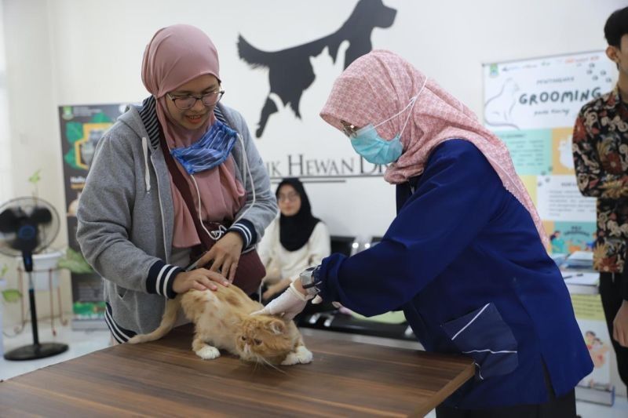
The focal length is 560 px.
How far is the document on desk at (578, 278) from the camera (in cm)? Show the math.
Endpoints: (563, 277), (598, 278)
Physical span ≈ 21.1 cm
Apparent span = √((598 − 563)² + (278 − 277)²) = 35 px
Distance from the camera = focal length × physical span / apparent span = 560 × 21.1 / 35 = 337.6 cm
